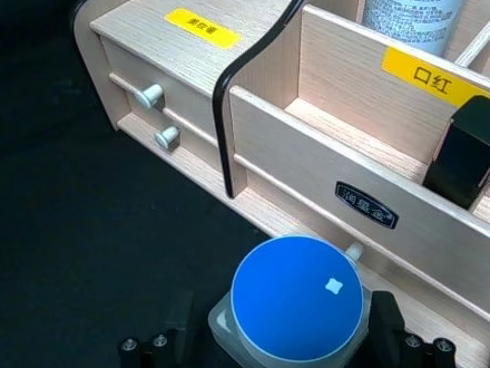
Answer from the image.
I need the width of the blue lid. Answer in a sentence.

The width across the blue lid works out to 52 millimeters.

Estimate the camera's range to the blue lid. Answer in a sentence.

The blue lid appears at a camera distance of 176 millimeters.

